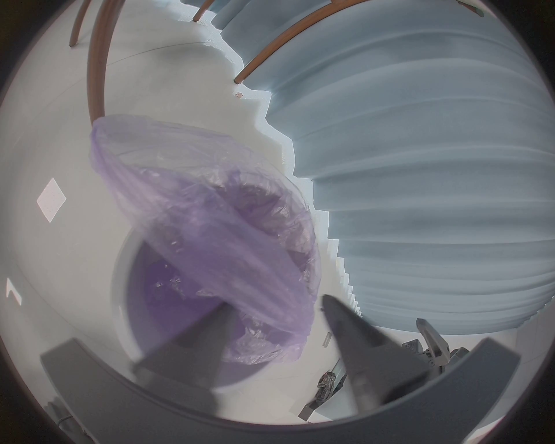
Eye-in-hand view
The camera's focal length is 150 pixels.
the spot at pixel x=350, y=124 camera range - 39 centimetres
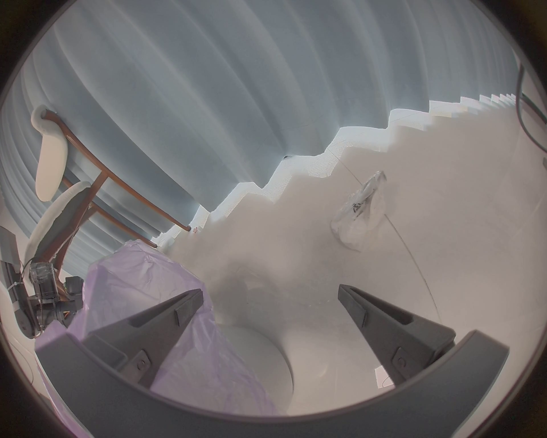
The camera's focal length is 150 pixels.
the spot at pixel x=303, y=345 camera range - 17 centimetres
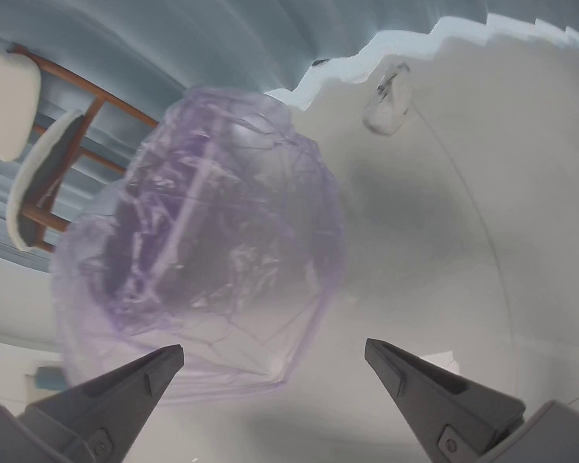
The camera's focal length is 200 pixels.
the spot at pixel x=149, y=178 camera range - 21 centimetres
